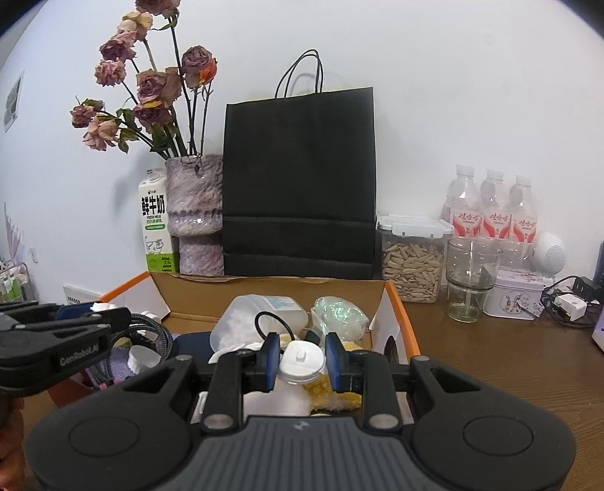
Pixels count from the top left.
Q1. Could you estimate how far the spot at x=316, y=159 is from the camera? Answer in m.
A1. 0.393 m.

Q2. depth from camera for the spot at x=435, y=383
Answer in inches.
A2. 2.8 in.

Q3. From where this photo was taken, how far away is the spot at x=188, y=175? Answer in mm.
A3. 444 mm.

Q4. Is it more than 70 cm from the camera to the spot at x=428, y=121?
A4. Nope.

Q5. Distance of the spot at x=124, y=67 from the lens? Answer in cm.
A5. 35.8 cm.

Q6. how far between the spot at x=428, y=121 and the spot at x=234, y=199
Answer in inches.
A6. 14.7 in.

